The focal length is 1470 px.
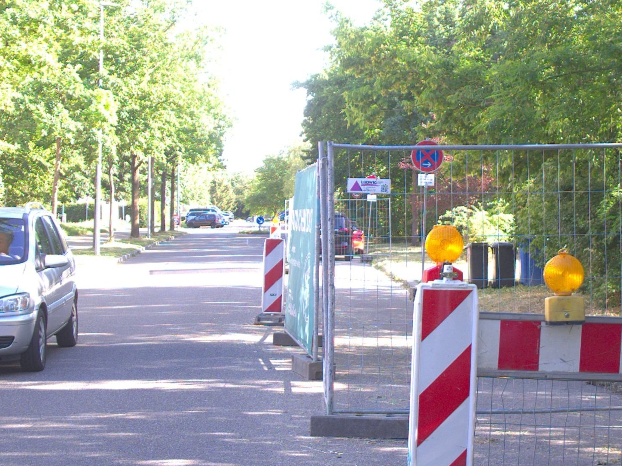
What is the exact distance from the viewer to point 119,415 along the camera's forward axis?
36.5 ft

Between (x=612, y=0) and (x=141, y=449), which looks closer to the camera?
(x=141, y=449)

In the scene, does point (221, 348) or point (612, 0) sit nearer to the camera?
point (221, 348)

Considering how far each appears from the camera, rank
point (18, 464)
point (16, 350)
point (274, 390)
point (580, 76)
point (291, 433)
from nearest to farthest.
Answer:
point (18, 464) → point (291, 433) → point (274, 390) → point (16, 350) → point (580, 76)

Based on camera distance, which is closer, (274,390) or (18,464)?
(18,464)

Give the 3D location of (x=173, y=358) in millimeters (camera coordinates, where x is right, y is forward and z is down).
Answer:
(-1440, 15411, 1313)

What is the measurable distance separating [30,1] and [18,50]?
2884 millimetres

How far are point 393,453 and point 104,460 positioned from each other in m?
1.86

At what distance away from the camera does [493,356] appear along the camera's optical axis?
703 centimetres

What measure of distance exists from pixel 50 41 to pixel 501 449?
90.6 ft

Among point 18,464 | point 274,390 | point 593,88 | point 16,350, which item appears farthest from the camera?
point 593,88

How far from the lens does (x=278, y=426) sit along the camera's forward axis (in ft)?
35.2

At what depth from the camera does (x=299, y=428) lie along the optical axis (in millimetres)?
10448

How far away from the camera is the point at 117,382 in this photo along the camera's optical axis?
1345 cm

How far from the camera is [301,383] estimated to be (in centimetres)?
1334

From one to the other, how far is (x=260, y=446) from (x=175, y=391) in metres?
3.08

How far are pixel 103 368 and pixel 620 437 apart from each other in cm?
597

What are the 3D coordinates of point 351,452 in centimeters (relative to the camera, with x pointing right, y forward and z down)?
(26, 953, 141)

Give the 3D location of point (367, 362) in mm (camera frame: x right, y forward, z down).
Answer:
(585, 15372, 1341)

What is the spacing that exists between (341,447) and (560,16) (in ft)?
32.9

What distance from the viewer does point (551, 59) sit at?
18089 millimetres

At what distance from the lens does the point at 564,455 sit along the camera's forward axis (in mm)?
9618

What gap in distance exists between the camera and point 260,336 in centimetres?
1814
